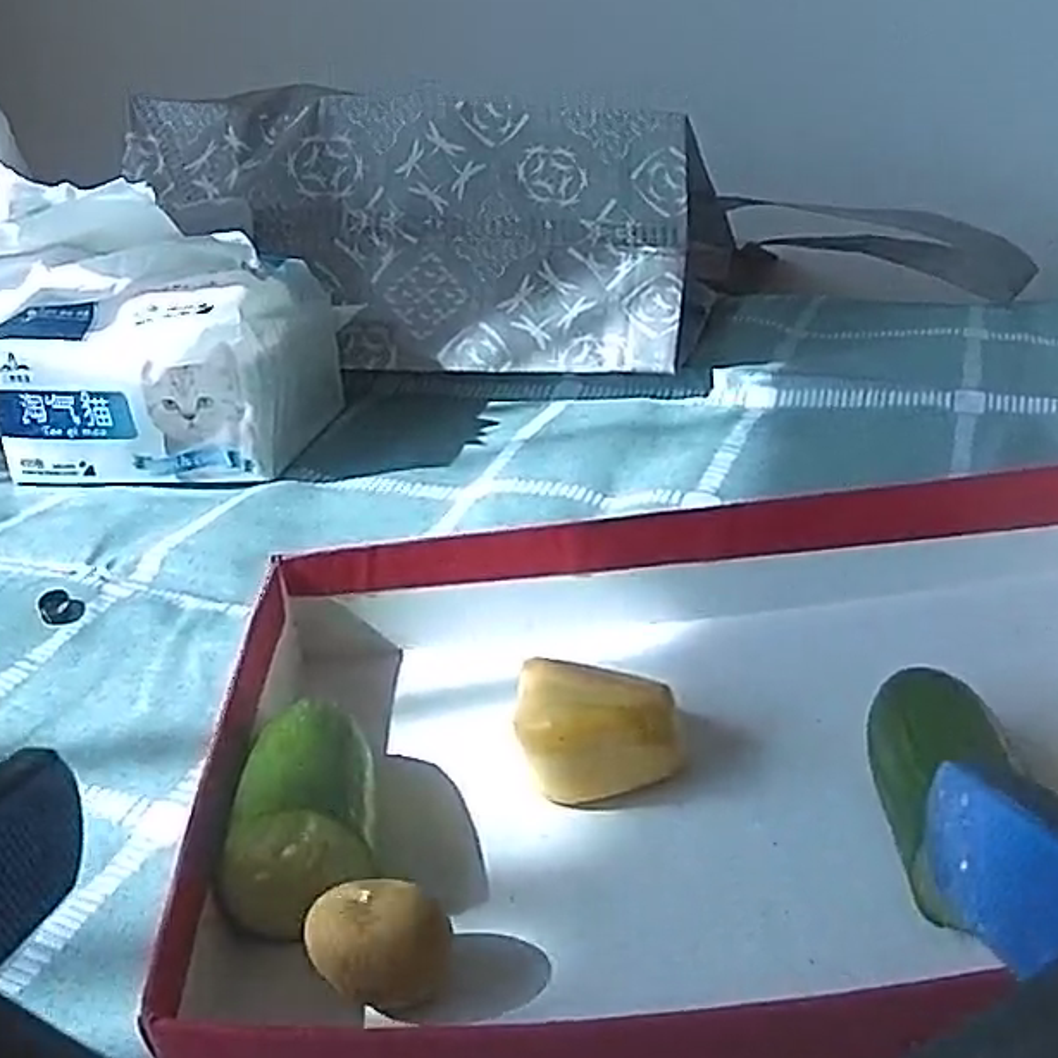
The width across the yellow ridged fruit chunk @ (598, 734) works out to 4.0 cm.
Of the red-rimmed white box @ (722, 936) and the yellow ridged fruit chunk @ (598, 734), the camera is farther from the yellow ridged fruit chunk.
